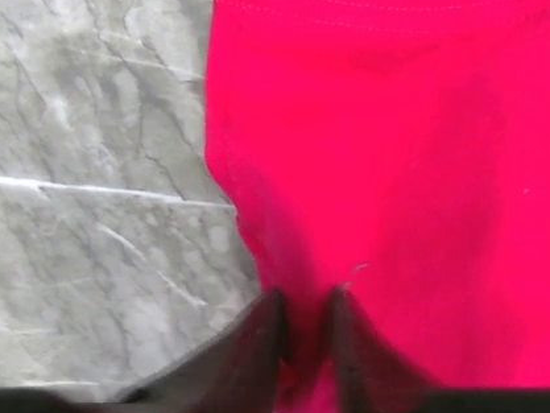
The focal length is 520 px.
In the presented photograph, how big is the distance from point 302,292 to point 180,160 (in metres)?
0.059

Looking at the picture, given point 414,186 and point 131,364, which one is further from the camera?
point 131,364

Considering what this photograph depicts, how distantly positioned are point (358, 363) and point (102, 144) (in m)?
0.114

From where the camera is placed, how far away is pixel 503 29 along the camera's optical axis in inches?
5.83

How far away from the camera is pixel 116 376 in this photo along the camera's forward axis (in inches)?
7.72

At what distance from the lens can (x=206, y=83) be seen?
162mm

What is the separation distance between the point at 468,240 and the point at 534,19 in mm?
66

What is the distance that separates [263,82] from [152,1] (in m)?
0.038

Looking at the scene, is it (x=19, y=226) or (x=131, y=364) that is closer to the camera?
(x=19, y=226)

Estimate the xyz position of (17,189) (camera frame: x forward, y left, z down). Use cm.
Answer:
(16.8, 7.9, -0.5)

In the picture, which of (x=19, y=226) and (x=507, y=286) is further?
(x=19, y=226)

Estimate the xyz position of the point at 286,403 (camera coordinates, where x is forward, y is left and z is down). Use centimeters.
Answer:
(14.5, -0.3, 5.6)

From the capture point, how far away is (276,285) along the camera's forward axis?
0.513 feet

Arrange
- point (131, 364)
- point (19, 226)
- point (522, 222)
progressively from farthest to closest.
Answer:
point (131, 364) > point (19, 226) > point (522, 222)

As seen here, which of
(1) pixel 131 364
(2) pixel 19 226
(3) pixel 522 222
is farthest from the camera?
(1) pixel 131 364

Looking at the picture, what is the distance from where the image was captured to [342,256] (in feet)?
0.523

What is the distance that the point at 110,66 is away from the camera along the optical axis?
0.160m

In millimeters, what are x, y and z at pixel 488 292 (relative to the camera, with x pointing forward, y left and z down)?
(150, -64, 26)

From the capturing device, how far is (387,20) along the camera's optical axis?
0.153 metres

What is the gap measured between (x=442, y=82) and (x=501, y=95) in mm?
18

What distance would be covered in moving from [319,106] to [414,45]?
1.32 inches

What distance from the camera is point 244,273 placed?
0.189 m

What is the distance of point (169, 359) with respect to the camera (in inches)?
7.75
